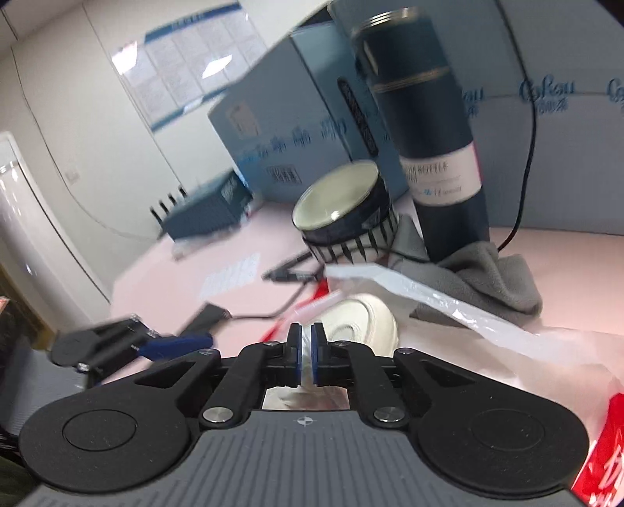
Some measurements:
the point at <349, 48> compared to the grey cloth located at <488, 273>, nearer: the grey cloth located at <488, 273>
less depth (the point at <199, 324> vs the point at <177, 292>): the point at <199, 324>
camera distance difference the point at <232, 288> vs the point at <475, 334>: 27.4 cm
